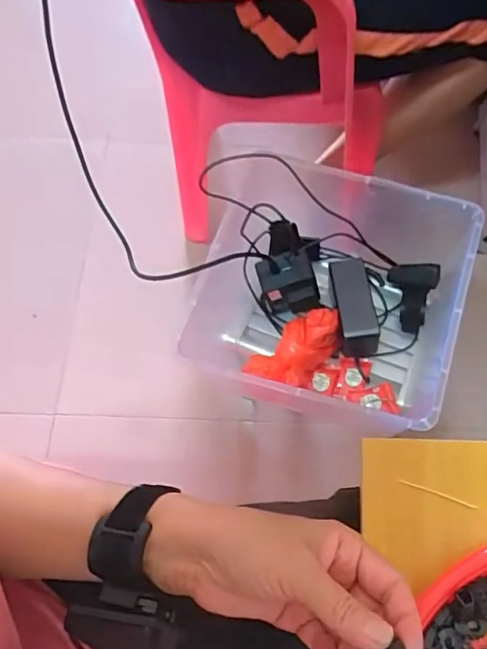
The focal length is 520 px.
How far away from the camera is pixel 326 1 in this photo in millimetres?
600

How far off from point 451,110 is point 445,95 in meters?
0.060

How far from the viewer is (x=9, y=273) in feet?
6.344

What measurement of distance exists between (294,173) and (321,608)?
559mm

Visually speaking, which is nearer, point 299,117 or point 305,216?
point 305,216

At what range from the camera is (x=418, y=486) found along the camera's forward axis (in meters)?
0.347

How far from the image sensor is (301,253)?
0.692 meters

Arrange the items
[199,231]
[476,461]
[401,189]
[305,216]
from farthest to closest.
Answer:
1. [199,231]
2. [305,216]
3. [401,189]
4. [476,461]

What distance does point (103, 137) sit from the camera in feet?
3.432

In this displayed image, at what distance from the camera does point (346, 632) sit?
228 millimetres

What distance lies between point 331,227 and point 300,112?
7.24 inches

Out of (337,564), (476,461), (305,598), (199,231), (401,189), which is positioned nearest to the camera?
(305,598)

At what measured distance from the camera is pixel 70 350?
6.007 feet

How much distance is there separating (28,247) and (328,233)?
144.0 cm

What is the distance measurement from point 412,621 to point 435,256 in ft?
1.860

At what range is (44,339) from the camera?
6.125 ft

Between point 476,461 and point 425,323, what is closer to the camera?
point 476,461

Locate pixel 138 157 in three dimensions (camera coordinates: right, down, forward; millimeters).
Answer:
(-171, -286, 1027)

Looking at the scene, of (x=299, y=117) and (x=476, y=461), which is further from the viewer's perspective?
(x=299, y=117)

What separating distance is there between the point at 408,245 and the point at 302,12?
29.4cm

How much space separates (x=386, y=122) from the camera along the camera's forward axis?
88.6 centimetres

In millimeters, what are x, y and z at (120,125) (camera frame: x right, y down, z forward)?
(-193, -329, 1000)

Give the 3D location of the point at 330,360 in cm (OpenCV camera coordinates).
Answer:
(12.4, 5.2, 70.2)
